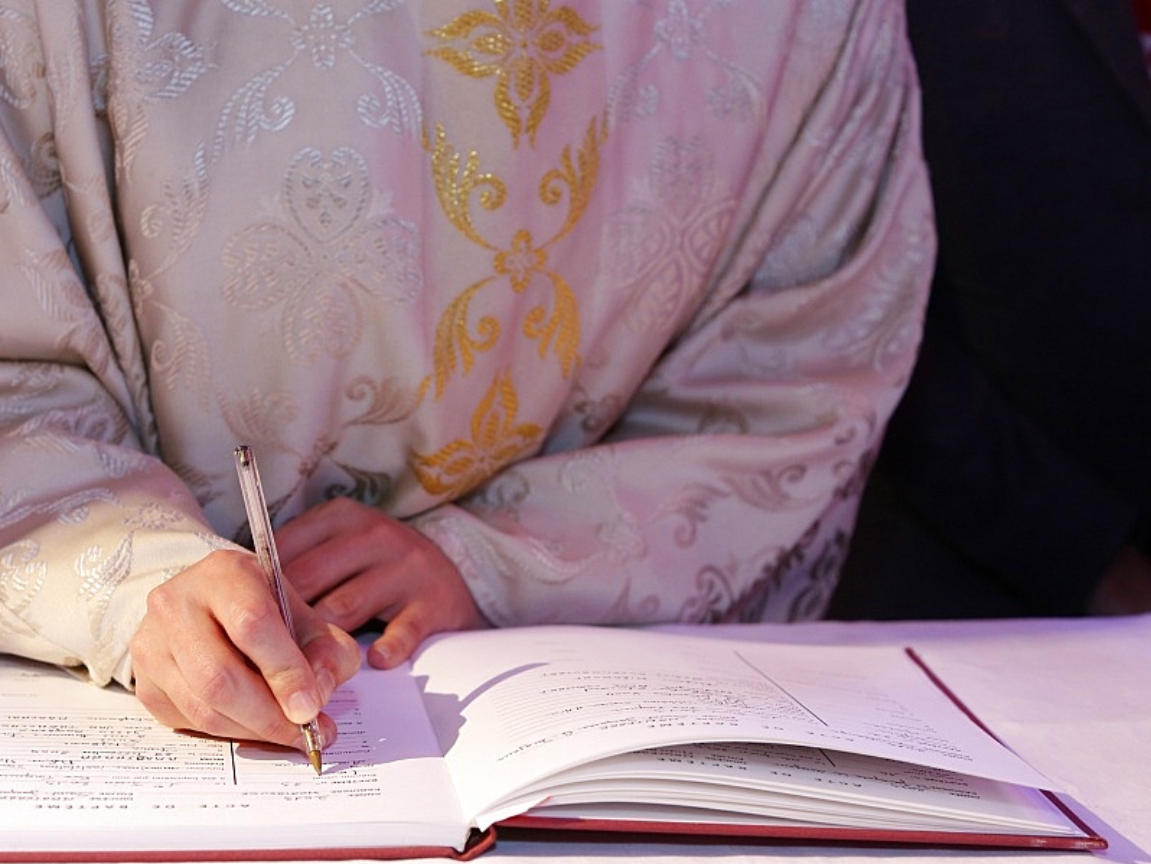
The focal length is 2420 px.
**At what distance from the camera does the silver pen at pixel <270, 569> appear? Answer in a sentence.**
The camera sees the silver pen at pixel <270, 569> at a depth of 35.3 inches.

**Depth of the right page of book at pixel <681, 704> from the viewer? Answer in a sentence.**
As far as I can tell, the right page of book at pixel <681, 704> is 34.6 inches from the camera.

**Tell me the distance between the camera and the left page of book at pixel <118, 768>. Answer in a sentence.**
The distance from the camera to the left page of book at pixel <118, 768> comes out to 33.8 inches.

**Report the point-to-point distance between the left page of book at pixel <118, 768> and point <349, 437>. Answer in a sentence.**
Measured point to point, the left page of book at pixel <118, 768> and point <349, 437> are 11.4 inches apart.

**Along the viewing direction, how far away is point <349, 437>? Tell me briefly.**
Along the camera's viewing axis, point <349, 437> is 43.8 inches out.

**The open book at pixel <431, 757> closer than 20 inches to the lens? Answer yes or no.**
no

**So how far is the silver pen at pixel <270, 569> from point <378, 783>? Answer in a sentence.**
The distance separating the silver pen at pixel <270, 569> and point <378, 783> is roughly 3.8 inches.

